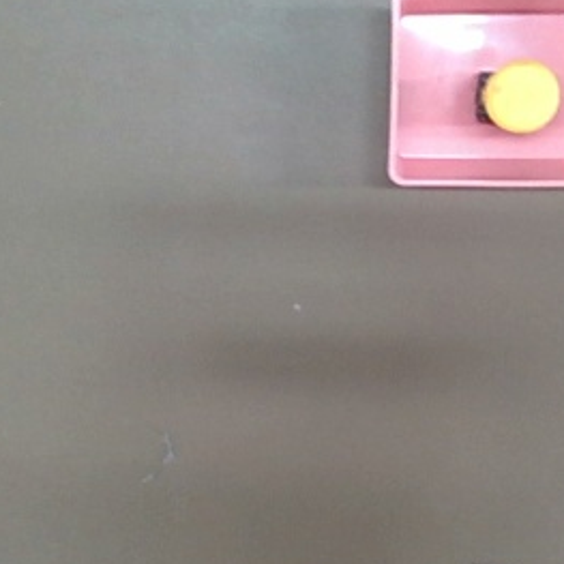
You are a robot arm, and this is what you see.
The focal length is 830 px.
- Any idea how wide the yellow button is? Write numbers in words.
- forty-one millimetres
